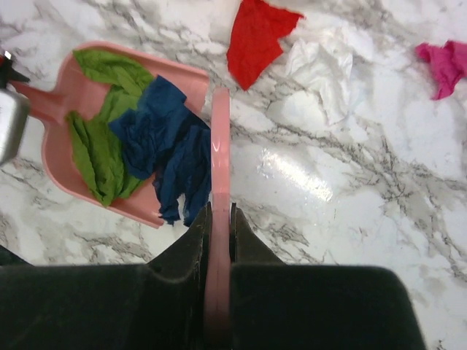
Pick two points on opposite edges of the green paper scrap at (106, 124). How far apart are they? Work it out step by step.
Physical size ≈ 13.2 cm
Endpoints: (98, 201), (114, 53)
Apparent size = sqrt((114 - 98)^2 + (201 - 53)^2) = 149 px
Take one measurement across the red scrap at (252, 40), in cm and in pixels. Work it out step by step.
Physical size ≈ 5.9 cm
Endpoints: (232, 28), (278, 55)
Apparent size = sqrt((278 - 232)^2 + (55 - 28)^2) = 53 px
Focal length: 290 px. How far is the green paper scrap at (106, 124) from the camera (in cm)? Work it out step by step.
Depth = focal length * physical size / apparent size = 290 * 13.2 / 149 = 25.7 cm
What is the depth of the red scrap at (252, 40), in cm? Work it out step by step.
Depth = focal length * physical size / apparent size = 290 * 5.9 / 53 = 32.3 cm
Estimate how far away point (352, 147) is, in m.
0.336
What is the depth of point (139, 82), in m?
0.252
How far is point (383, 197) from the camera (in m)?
0.339
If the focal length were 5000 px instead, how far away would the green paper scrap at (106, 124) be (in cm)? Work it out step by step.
Depth = focal length * physical size / apparent size = 5000 * 13.2 / 149 = 443.0 cm
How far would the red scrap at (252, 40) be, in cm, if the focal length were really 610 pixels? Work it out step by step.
Depth = focal length * physical size / apparent size = 610 * 5.9 / 53 = 67.9 cm
